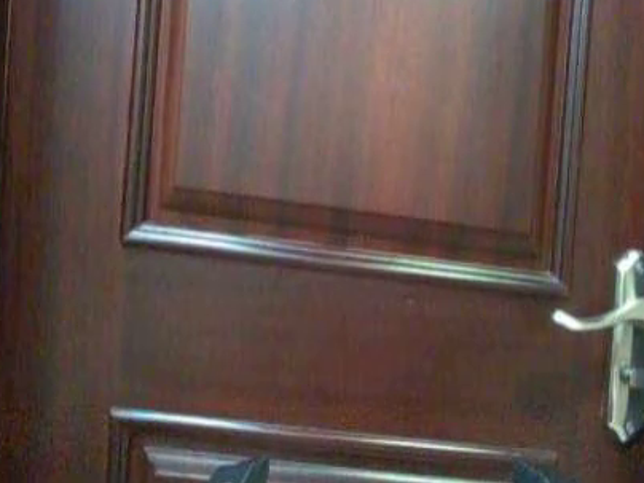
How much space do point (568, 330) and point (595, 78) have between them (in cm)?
19.3

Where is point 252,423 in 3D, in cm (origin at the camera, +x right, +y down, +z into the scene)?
(-6.6, 13.2, 49.5)

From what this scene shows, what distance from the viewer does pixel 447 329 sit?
0.496 m

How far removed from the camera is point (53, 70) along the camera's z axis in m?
0.514

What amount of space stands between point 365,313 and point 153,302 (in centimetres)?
20.3

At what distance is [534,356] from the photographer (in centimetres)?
49.3

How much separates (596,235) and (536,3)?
18.5 centimetres

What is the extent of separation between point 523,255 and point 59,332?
1.483ft

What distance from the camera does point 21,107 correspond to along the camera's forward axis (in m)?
0.512

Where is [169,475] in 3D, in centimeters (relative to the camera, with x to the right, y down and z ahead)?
(-14.6, 16.9, 49.4)

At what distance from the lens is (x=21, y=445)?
49.7 cm

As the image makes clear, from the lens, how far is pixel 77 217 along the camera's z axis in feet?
1.664

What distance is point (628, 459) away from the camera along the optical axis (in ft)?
1.588

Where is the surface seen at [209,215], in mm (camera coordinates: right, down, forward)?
(-106, -18, 507)

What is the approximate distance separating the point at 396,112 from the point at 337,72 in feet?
0.211

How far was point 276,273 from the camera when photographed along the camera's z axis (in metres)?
0.502

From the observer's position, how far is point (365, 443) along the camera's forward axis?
491 millimetres

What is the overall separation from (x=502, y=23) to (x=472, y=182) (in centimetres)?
12.4
